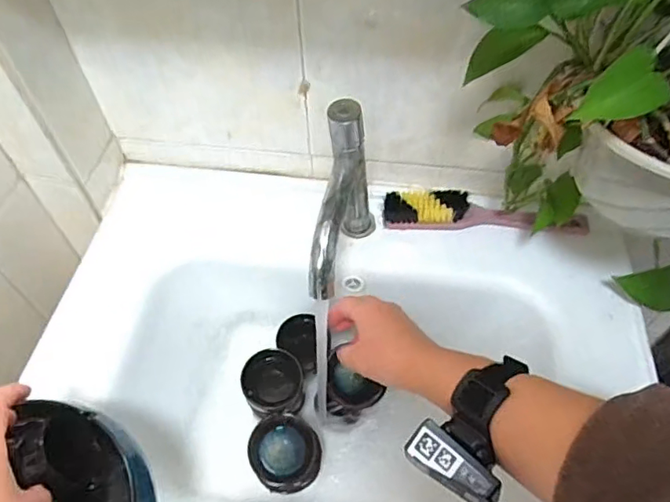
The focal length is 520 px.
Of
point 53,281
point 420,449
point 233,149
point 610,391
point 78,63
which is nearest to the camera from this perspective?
point 420,449

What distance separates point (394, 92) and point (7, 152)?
1.379ft

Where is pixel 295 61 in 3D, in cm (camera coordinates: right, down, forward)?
(-3.9, -18.5, 51.2)

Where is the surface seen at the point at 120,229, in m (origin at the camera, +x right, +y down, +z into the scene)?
(-0.256, -0.026, 0.625)

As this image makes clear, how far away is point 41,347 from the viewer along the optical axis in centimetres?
52.4

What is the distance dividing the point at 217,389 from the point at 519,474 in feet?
1.17

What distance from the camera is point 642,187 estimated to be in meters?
0.38

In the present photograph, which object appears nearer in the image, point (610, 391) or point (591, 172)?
point (591, 172)

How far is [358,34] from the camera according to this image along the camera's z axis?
47.8cm

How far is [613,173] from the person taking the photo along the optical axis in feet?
1.28

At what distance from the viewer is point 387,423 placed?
0.59 m

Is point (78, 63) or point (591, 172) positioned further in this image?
point (78, 63)

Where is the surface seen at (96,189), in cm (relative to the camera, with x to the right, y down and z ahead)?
(-27.7, -7.1, 60.7)

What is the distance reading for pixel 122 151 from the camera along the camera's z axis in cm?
64.3

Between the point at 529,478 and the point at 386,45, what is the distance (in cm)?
37.7

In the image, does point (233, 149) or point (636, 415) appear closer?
point (636, 415)

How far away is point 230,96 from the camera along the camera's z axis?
0.56 meters

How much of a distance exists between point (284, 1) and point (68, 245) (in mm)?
443

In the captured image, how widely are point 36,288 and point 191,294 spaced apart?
212mm

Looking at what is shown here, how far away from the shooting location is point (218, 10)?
0.48 meters

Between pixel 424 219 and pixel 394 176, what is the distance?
63 millimetres

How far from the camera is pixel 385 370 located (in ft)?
1.49

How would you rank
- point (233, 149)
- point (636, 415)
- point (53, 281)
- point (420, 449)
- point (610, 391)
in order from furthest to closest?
point (53, 281) > point (233, 149) > point (610, 391) > point (420, 449) > point (636, 415)
